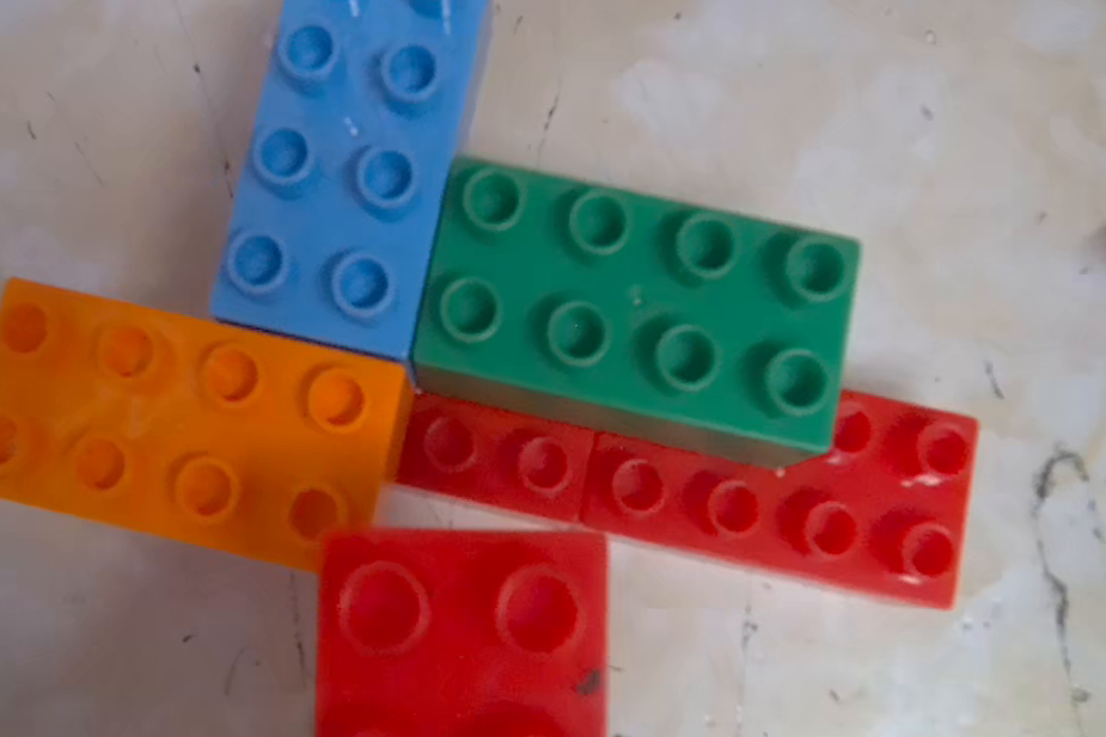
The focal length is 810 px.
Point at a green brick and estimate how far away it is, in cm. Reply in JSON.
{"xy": [648, 317], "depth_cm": 12.1}
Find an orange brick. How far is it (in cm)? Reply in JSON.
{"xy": [170, 427], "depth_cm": 12.0}
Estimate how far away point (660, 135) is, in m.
0.163
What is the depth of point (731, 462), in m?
0.134
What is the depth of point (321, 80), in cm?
12.3
